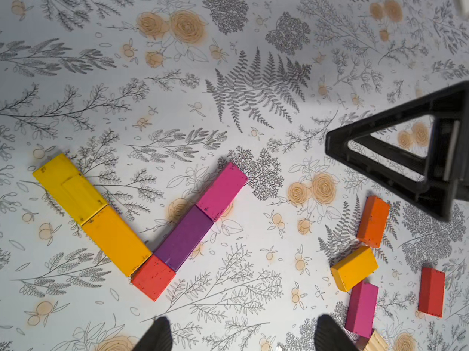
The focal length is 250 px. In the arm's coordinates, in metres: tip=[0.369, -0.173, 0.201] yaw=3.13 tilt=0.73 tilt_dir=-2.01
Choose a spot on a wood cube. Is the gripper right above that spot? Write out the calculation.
Wood cube: at (375, 347)
Spot straight below the gripper: (180, 270)
Offset right in the picture ≈ 0.243 m
Offset up in the picture ≈ -0.099 m
Picture right, in the arm's axes = (cos(yaw), sin(yaw)) = (cos(3.13), sin(3.13)) = (-1.000, 0.012)
Picture up, in the arm's axes = (-sin(yaw), cos(yaw)) = (-0.012, -1.000)
Move = offset right · picture right + offset up · picture up = 0.243 · (-1.000, 0.012) + (-0.099) · (-0.012, -1.000) = (-0.242, 0.102) m
Goal = tip + move = (0.369, -0.173) + (-0.242, 0.102) = (0.127, -0.071) m
Distance to move = √((-0.242)² + 0.102²) = 0.263 m
Lined up (within 0.02 m)? 0.263 ≥ 0.02, so no
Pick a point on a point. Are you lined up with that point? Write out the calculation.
Point: at (153, 277)
Spot straight below the gripper: (180, 270)
Offset right in the picture ≈ -0.026 m
Offset up in the picture ≈ -0.006 m
Picture right, in the arm's axes = (cos(yaw), sin(yaw)) = (cos(3.13), sin(3.13)) = (-1.000, 0.012)
Picture up, in the arm's axes = (-sin(yaw), cos(yaw)) = (-0.012, -1.000)
Move = offset right · picture right + offset up · picture up = -0.026 · (-1.000, 0.012) + (-0.006) · (-0.012, -1.000) = (0.026, 0.006) m
Goal = tip + move = (0.369, -0.173) + (0.026, 0.006) = (0.395, -0.167) m
Distance to move = √(0.026² + 0.006²) = 0.027 m
Lined up (within 0.02 m)? 0.027 ≥ 0.02, so no
